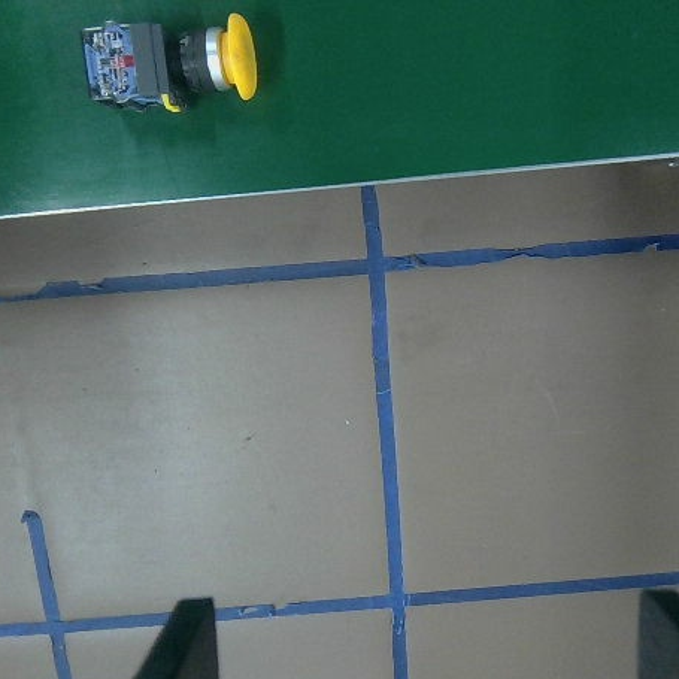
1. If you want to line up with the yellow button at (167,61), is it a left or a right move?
Left
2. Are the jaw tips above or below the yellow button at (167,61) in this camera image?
Below
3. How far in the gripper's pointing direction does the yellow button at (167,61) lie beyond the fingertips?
About 19.8 centimetres
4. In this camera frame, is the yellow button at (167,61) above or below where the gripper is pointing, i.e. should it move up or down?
Up
